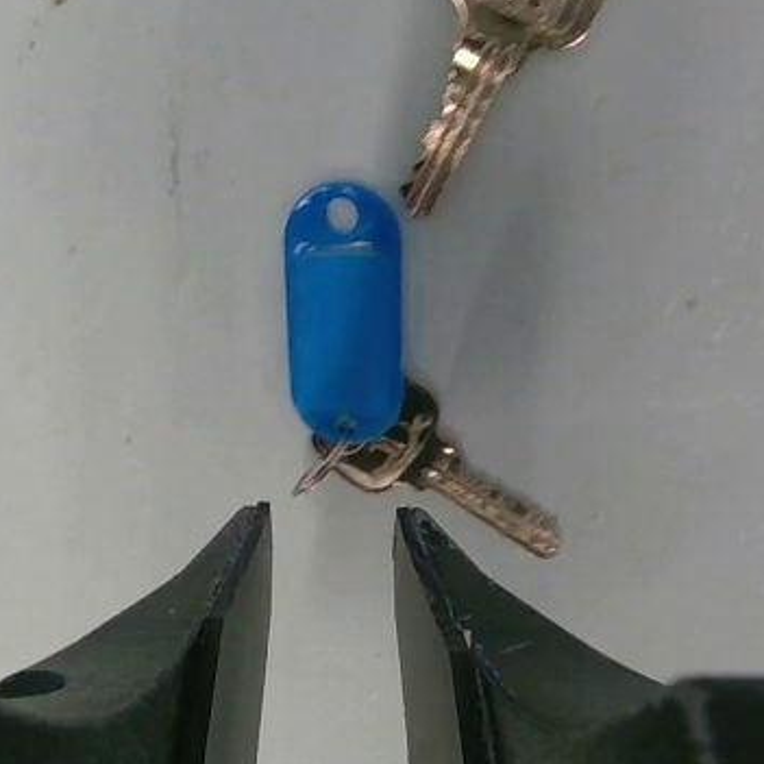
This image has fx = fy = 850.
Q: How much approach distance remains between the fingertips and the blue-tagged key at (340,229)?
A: 1.7 inches
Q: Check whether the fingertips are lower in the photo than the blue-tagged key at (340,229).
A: yes
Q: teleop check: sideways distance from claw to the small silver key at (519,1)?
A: right by 1.2 inches
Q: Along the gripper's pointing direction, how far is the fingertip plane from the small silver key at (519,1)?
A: 2.2 inches
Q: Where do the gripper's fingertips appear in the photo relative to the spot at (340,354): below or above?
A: below
